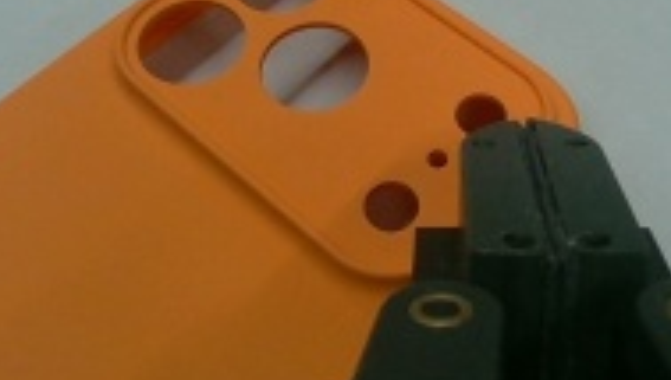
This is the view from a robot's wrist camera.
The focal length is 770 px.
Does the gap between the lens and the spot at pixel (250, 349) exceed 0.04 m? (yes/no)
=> yes
